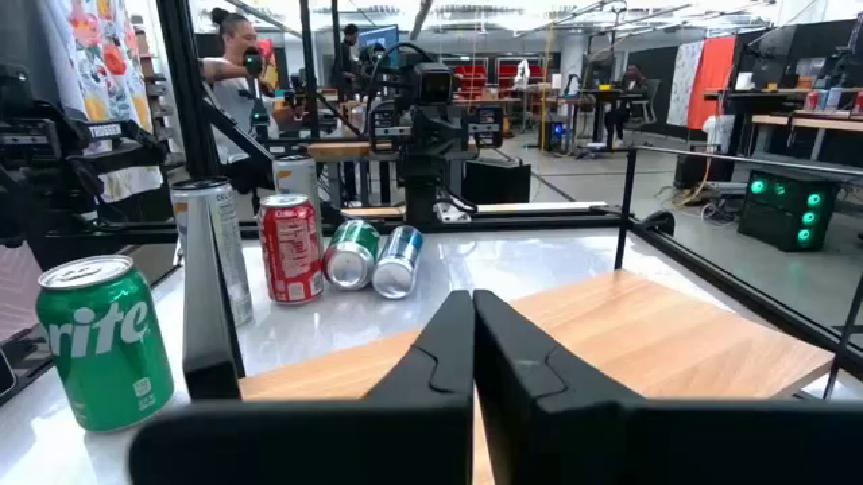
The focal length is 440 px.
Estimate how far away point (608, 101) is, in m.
4.824
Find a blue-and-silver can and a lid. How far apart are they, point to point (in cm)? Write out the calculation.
Blue-and-silver can: pixel (394, 280), depth ~ 53.4 cm
Lid: pixel (95, 270), depth ~ 32.1 cm
Offset in the image plane ~ 20.8 cm
Depth offset = 53.4 - 32.1 = 21.3 cm
Straight-line distance = sqrt(offset in the image plane**2 + depth offset**2) = sqrt(20.8**2 + 21.3**2) = 29.8 cm
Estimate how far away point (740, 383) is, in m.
0.301
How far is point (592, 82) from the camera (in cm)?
485.4
